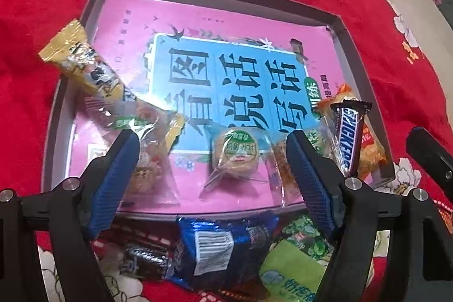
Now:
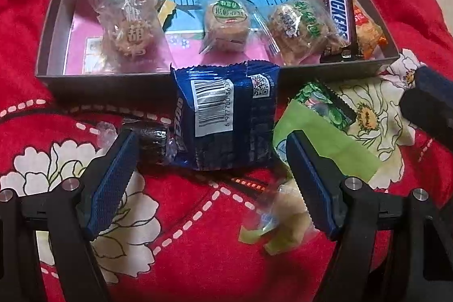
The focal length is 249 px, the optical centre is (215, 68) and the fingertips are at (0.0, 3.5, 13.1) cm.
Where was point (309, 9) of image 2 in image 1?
[319, 142]
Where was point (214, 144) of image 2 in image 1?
[210, 277]
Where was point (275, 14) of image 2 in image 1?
[283, 144]
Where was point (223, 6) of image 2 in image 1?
[234, 139]
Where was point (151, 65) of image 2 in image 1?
[156, 204]
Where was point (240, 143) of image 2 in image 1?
[232, 276]
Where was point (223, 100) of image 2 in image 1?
[223, 253]
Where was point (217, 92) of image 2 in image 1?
[218, 247]
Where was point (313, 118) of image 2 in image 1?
[297, 257]
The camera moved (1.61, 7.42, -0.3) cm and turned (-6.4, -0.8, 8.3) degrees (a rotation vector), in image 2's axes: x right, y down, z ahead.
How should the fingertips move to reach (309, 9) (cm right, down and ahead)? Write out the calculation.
In image 1: (319, 142)
Lens distortion: too large to triangulate
Estimated depth ≈ 18.9 cm
Right of the camera ≈ 7.7 cm
Down from the camera ≈ -4.8 cm
From the fingertips = (right, down, depth) - fingertips = (7.7, -4.8, 18.9) - (0.0, 3.5, 13.1) = (7.7, -8.3, 5.8) cm
Between the fingers? no
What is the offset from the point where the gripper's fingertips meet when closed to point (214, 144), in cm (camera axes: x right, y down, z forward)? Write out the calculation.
In image 1: (210, 277)
Lens distortion: too large to triangulate
Estimated depth ≈ 13.1 cm
Right of the camera = (x - centre x) * depth / focal length = (214 - 215) * 13.1 / 249 = -0.1 cm
Down from the camera = (y - centre y) * depth / focal length = (144 - 68) * 13.1 / 249 = 4.0 cm
From the fingertips = (right, down, depth) - fingertips = (-0.1, 4.0, 13.1) - (0.0, 3.5, 13.1) = (-0.1, 0.5, 0.0) cm
Between the fingers? yes
